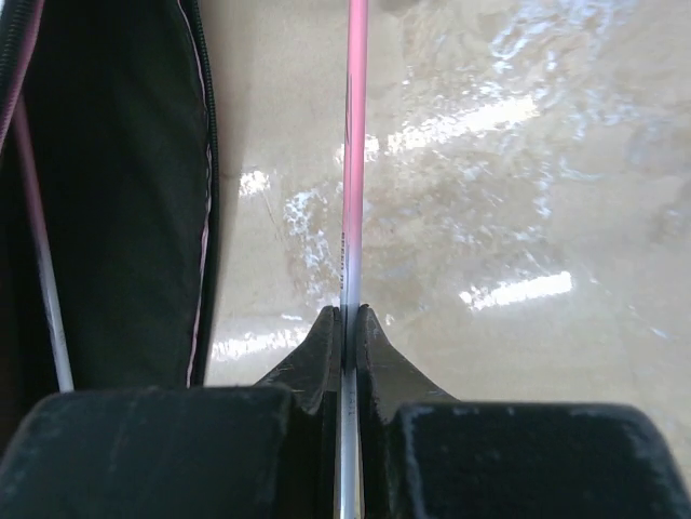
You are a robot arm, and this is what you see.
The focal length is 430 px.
Q: So how far is the spot at pixel (x=290, y=244) from the spot at pixel (x=164, y=65)?
A) 11.5 cm
B) 6.8 cm
A: A
Q: So how far is the spot at pixel (x=300, y=309) from the spot at pixel (x=388, y=209)?
A) 21.9 cm
B) 7.5 cm
C) 12.8 cm
A: B
Q: So how far is the spot at pixel (x=48, y=127) from the spot at pixel (x=259, y=273)?
A) 25.2 cm
B) 13.5 cm
C) 7.3 cm
A: B
Q: Under 40 cm from the camera, the spot at pixel (x=1, y=385)?
A) Yes
B) No
A: A
